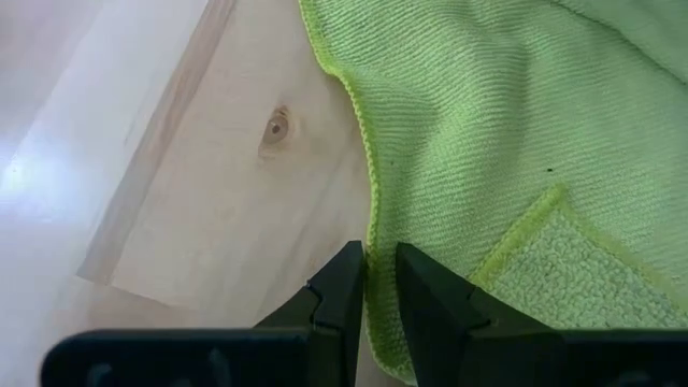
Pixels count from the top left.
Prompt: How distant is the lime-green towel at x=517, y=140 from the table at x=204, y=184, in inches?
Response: approx. 4.0 in

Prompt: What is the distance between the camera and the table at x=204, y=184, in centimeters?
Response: approx. 11.2 cm

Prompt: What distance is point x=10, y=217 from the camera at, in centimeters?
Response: approx. 11.0 cm

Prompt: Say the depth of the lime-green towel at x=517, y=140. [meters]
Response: approx. 0.112 m

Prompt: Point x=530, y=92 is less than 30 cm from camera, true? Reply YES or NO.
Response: YES

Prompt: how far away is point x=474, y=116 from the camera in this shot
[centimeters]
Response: approx. 11.0 cm

